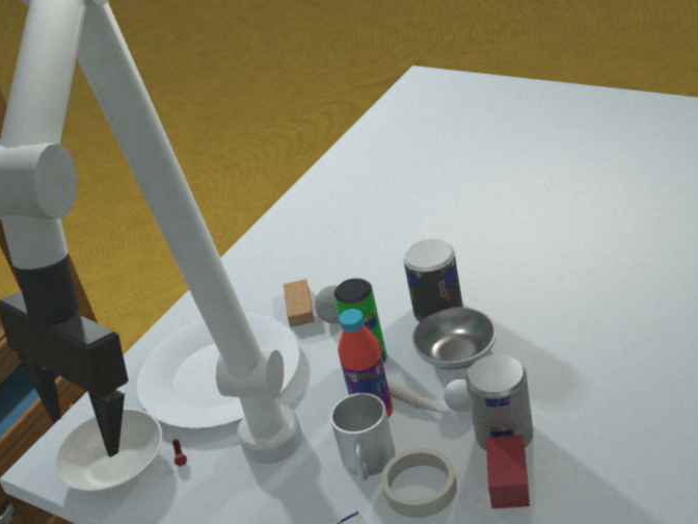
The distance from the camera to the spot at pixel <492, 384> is four feet.
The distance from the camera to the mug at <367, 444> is five feet.
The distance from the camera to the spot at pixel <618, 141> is six feet.
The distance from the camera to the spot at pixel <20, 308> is three feet.
